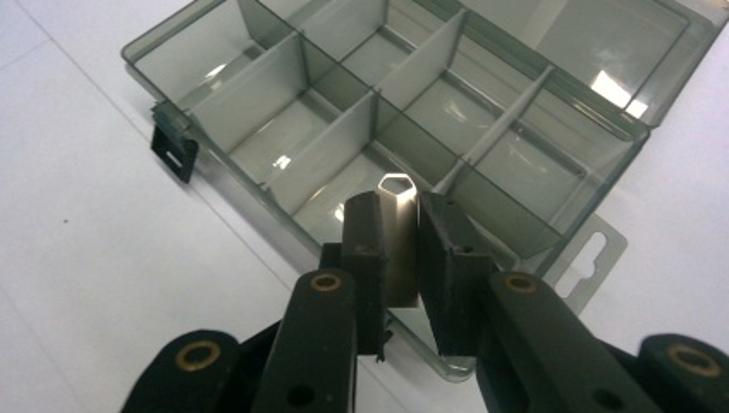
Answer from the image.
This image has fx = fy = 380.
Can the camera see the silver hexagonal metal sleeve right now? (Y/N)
Y

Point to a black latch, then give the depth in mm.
[172, 150], 178 millimeters

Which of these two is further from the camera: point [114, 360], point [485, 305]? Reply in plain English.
Between point [114, 360] and point [485, 305], the one lying at greater depth is point [114, 360].

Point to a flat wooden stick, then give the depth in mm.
There isn't a flat wooden stick in this view.

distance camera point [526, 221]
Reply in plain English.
The depth at point [526, 221] is 145 millimeters.

